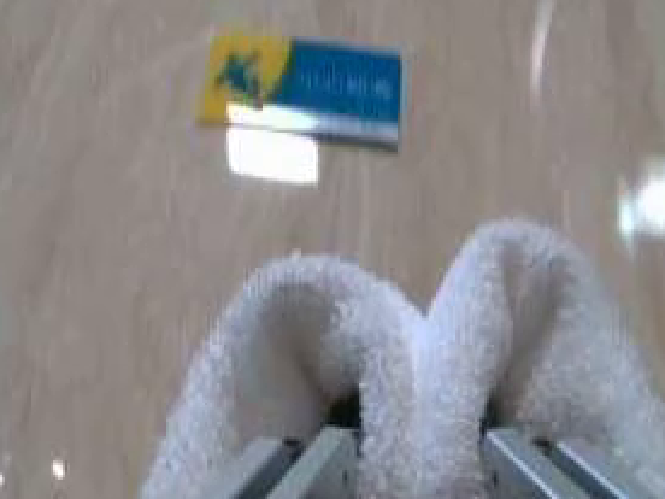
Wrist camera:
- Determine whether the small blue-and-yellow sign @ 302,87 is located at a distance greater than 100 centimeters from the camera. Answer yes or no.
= no
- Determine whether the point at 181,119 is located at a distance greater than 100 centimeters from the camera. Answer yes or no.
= no
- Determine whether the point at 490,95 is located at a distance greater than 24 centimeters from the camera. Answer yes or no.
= yes
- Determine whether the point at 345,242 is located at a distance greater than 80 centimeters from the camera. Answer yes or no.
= no
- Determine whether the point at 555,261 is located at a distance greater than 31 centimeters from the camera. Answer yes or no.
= no
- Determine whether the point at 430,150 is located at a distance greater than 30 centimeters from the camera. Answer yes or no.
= yes
